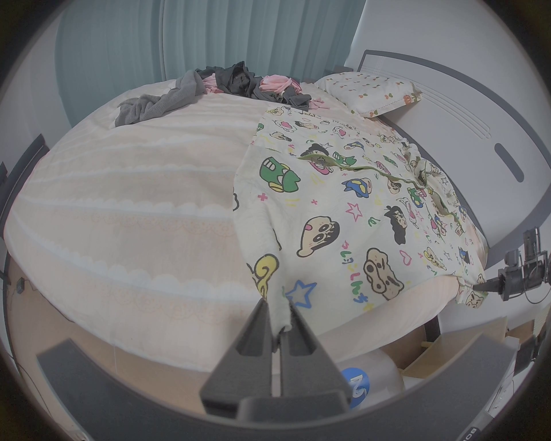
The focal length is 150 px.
Taking depth into account, pixel (348, 108) and pixel (243, 109) are 54.3 centimeters apart.
Seen from the camera, pixel (195, 257) lies at a depth of 12.2 centimeters.
Pixel (272, 212) is at a depth of 12.8 centimeters.
From the lens, pixel (386, 172) is about 21.9 centimeters away.
Of pixel (348, 108) and pixel (179, 329), the one nearer the lens is pixel (179, 329).
